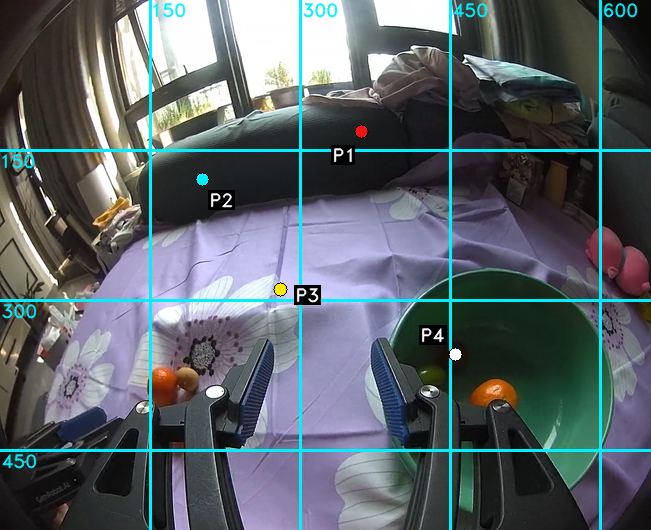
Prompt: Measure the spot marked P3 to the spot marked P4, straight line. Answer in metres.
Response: They're about 0.214 metres apart.

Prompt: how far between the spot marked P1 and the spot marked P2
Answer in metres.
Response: I get 0.402 metres.

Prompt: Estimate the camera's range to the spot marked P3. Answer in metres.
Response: Looks like 0.310 metres.

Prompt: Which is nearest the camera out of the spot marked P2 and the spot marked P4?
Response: Should be the spot marked P4.

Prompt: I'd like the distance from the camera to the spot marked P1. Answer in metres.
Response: Its depth is about 0.490 metres.

